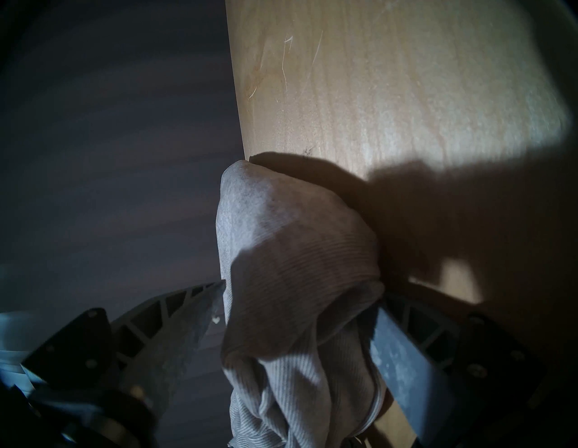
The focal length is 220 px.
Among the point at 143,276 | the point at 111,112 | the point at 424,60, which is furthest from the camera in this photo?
the point at 143,276

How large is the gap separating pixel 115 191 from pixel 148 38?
50.5 centimetres

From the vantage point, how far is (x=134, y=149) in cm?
65.2

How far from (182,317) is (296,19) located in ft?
0.542

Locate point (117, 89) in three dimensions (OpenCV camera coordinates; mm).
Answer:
(-521, -412, 572)

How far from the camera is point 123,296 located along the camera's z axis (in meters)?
0.780

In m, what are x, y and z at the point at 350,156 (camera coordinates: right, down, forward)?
(0.031, -0.032, 0.103)

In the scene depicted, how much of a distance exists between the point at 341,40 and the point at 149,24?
83.7 cm

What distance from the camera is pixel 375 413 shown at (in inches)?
3.91

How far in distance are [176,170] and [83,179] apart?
0.308 m

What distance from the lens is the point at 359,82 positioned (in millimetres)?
85

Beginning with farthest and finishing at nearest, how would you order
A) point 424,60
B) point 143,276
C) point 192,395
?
point 192,395 → point 143,276 → point 424,60

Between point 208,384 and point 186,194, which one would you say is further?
point 208,384

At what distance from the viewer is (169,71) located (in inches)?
24.16

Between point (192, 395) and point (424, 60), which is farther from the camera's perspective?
point (192, 395)

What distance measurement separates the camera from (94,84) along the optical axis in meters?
0.536

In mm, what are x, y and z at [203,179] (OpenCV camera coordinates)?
(-292, -153, 766)

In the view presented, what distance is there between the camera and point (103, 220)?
26.78 inches

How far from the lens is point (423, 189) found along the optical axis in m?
0.072

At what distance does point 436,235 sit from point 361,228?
0.103 ft

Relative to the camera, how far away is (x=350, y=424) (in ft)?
0.325

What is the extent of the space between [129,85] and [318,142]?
2.554 feet

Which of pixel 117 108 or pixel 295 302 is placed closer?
pixel 295 302
